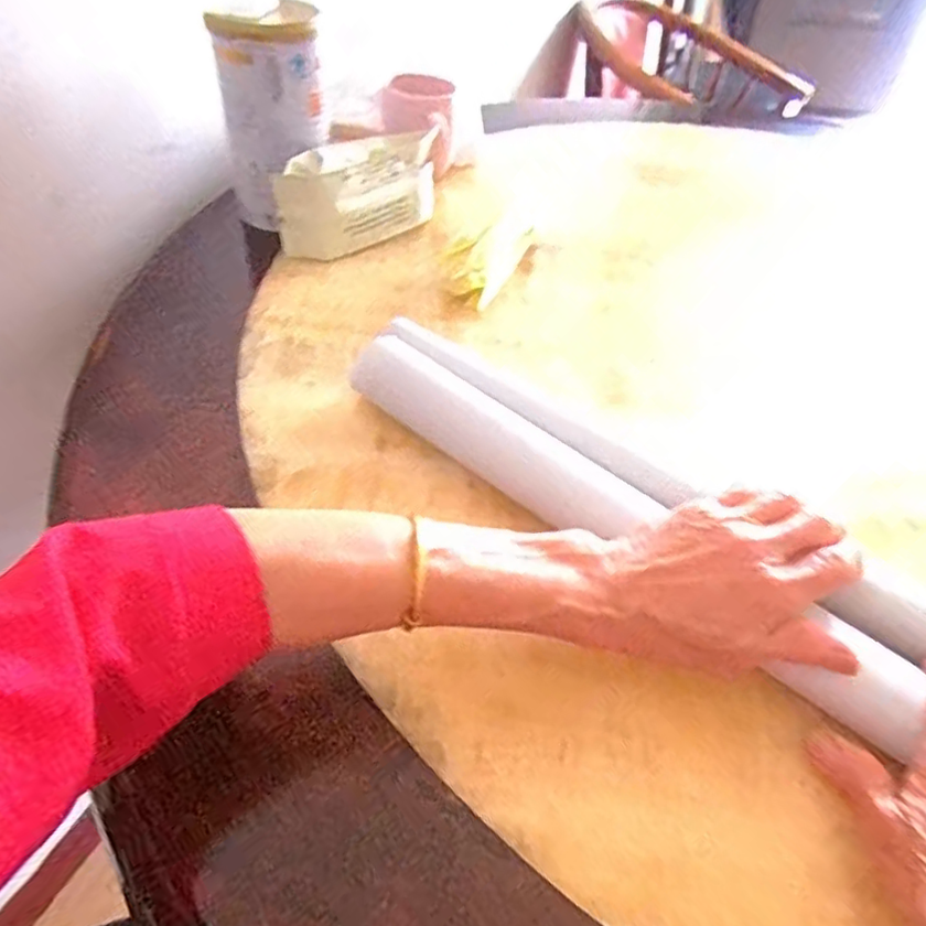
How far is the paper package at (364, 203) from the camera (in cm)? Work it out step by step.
Endpoints: (273, 195), (434, 195)
True size ≈ 15.6 cm
Apparent size = 434 − 273 = 161 px
Focal length ≈ 650 px
Distance = focal length × true size / apparent size = 650 × 15.6 / 161 = 63.0 cm
